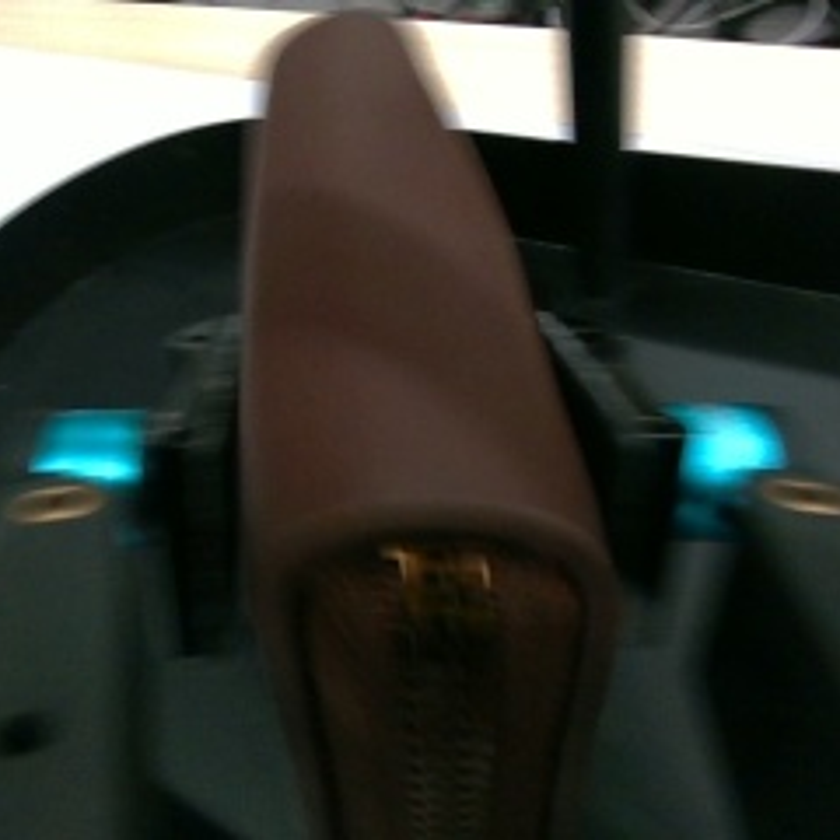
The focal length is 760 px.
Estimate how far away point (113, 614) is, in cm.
6.0
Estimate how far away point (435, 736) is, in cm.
7.0
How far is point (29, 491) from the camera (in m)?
0.075
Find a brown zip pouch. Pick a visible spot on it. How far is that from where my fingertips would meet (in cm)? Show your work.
Where the fingertips would meet: at (388, 463), depth ~ 11.2 cm
Brown zip pouch: at (435, 586), depth ~ 6.3 cm
Ahead = object depth - fingertip depth = 6.3 - 11.2 = -4.9 cm
Right of the fingertips ~ 0.0 cm
Down from the fingertips ~ 0.7 cm
Distance = sqrt(ahead**2 + right**2 + down**2) = sqrt((-4.9)**2 + 0.0**2 + 0.7**2) = 4.9 cm
